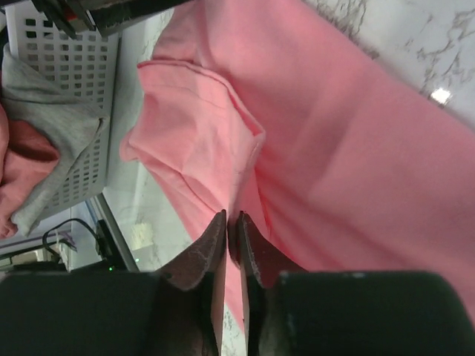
For the fingers to line up with the pink cloth near (356, 148), the hand should shift 5.8 cm right.
In the gripper's forward direction, the gap from the tips to the pink cloth near (356, 148) measures 1.6 cm.
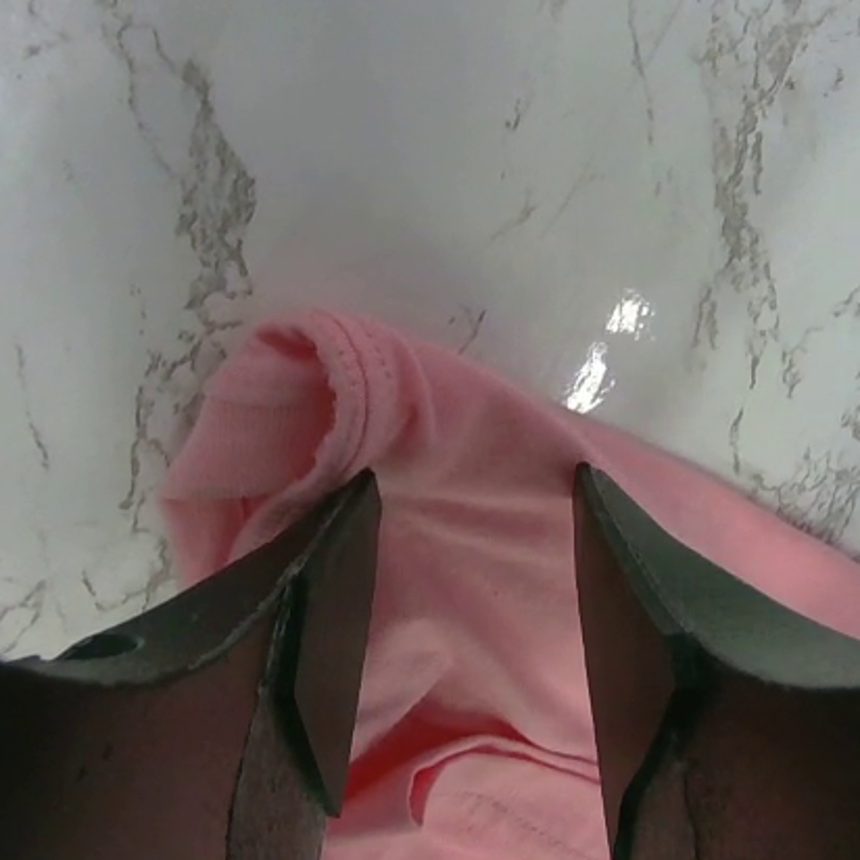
For the fingers to line up with the pink t-shirt near (489, 447), the hand should shift 0.3 cm right.
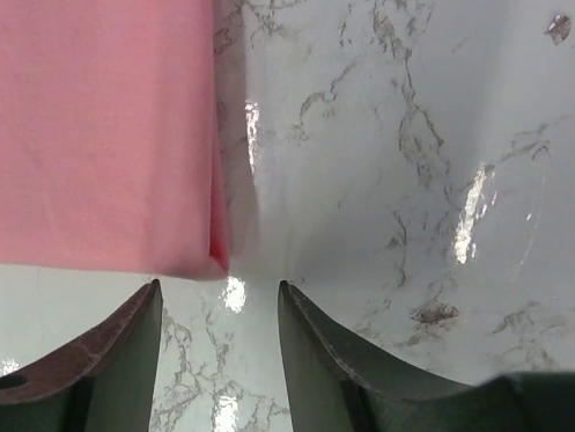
For the fingers to line up with the pink t-shirt near (30, 104), the hand should shift 6.7 cm left.
